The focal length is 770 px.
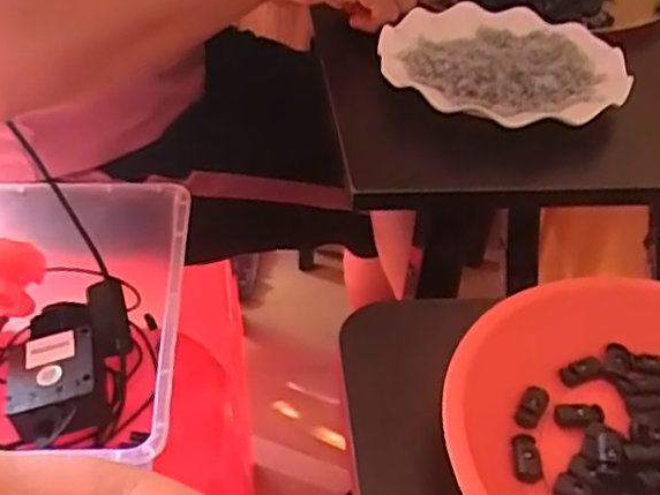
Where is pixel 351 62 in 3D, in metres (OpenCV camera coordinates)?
(0.017, -0.150, 0.624)

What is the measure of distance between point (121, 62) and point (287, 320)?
98.2cm

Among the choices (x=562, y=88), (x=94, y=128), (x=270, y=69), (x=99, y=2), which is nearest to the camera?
(x=99, y=2)

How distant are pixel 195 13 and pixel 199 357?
30.9 centimetres

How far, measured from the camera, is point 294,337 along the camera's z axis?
4.671 feet

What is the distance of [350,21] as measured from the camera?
63.0cm

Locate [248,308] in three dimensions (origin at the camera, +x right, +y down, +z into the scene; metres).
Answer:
(-0.157, 0.118, 1.486)

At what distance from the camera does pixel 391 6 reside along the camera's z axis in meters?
0.620

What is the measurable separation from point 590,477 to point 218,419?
1.479 ft

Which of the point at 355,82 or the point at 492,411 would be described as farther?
the point at 355,82

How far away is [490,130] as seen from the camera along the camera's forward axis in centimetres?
51.9

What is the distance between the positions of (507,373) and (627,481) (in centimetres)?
6.8

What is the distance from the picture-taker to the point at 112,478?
26.7cm

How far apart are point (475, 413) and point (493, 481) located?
30 millimetres

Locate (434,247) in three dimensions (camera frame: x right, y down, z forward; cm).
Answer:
(7.1, 0.0, 52.6)

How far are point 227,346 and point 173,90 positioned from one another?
421 mm

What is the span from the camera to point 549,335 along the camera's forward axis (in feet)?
1.223

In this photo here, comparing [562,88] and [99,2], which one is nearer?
[99,2]

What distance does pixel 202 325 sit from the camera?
0.996 meters

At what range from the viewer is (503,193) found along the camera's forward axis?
0.487m

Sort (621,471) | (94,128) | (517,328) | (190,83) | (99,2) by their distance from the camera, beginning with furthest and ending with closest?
(190,83), (94,128), (99,2), (517,328), (621,471)

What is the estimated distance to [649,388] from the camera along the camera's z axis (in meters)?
0.356

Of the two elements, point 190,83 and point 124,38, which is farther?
point 190,83
